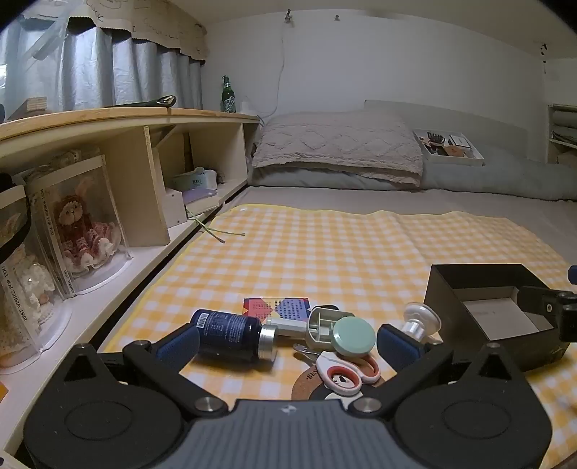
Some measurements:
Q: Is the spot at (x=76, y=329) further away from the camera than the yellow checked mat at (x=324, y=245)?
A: No
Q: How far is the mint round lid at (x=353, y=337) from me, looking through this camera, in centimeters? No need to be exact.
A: 28 cm
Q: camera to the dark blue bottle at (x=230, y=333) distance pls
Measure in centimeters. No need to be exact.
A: 26 cm
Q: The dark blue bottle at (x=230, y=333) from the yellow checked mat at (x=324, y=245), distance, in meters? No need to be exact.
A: 0.37 m
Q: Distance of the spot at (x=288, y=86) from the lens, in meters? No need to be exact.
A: 1.20 m
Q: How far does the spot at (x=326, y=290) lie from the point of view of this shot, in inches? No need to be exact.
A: 17 in
